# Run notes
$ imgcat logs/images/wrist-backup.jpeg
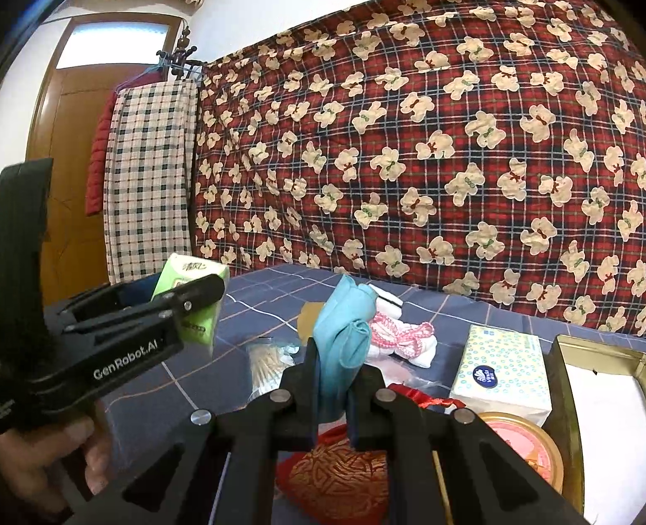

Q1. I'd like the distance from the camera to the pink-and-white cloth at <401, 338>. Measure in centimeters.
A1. About 27.1 centimeters.

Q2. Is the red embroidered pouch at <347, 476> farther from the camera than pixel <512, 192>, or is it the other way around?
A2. My answer is pixel <512, 192>.

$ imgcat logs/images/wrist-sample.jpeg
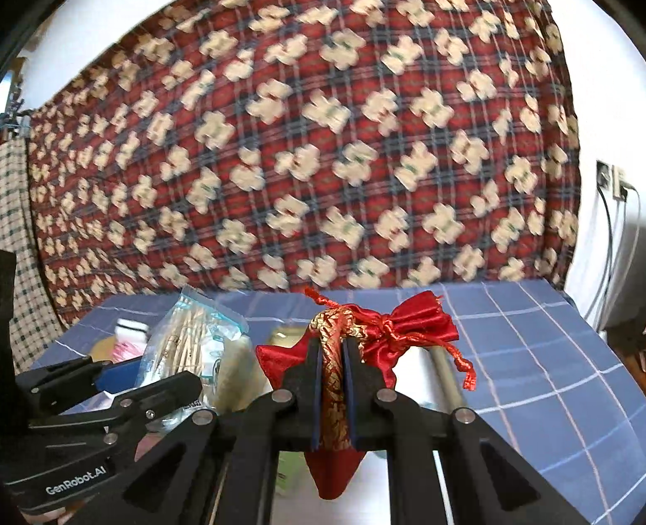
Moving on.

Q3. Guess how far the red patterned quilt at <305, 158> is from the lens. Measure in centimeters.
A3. Depth: 40.4 centimeters.

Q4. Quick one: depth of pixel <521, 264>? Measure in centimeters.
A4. Close to 42.2 centimeters.

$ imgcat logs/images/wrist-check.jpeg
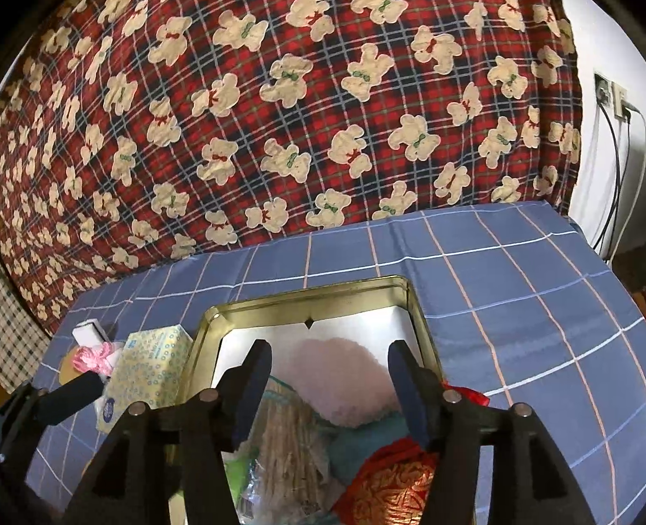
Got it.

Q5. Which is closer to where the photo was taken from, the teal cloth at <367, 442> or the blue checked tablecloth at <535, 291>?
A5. the teal cloth

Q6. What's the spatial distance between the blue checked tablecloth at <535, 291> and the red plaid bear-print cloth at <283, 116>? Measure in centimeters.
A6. About 37.7 centimeters.

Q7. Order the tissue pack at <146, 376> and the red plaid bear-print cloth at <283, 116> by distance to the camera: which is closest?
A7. Should be the tissue pack.

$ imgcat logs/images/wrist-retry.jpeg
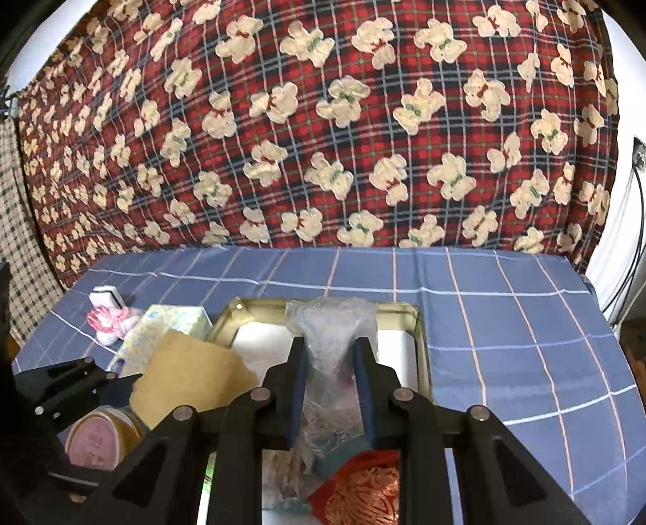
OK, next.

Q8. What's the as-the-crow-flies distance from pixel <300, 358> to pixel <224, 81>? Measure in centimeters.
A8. They're about 38.1 centimeters apart.

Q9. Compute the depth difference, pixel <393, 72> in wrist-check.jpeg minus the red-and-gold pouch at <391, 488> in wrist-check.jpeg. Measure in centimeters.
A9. It's 17.2 centimeters deeper.

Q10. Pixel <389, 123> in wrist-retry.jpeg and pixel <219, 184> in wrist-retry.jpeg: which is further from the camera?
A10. Probably pixel <219, 184> in wrist-retry.jpeg.

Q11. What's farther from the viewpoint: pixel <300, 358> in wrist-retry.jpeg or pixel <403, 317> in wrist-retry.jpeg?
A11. Pixel <403, 317> in wrist-retry.jpeg.

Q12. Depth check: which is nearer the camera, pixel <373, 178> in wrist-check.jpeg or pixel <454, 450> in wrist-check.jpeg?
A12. That's pixel <454, 450> in wrist-check.jpeg.

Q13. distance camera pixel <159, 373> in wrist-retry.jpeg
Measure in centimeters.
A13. About 11.4 centimeters from the camera.

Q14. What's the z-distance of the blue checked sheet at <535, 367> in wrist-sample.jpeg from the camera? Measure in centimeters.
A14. It's roughly 22.5 centimeters from the lens.

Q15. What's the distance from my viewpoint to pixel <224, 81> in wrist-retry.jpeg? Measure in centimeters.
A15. About 28.6 centimeters from the camera.

